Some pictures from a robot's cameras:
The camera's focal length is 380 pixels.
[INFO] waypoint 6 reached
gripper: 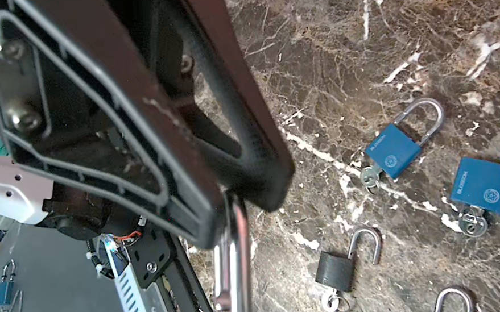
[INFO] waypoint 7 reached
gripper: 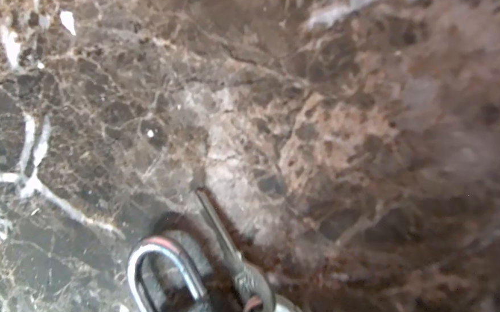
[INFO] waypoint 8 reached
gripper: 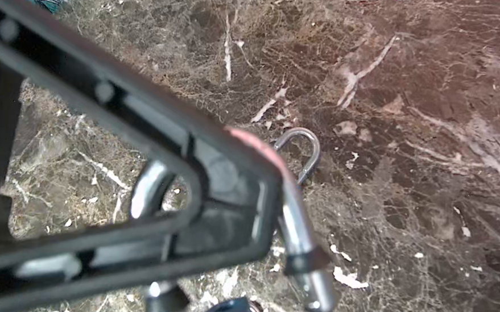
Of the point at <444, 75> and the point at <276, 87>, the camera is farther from the point at <276, 87>.
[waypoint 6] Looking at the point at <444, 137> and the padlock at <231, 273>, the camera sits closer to the padlock at <231, 273>.
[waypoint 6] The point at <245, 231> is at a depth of 8.9 centimeters.
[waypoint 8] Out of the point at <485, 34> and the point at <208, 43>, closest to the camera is the point at <485, 34>.
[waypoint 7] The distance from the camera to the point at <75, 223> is 14.0 centimeters.
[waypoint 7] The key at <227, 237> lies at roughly 11.4 centimeters from the camera.
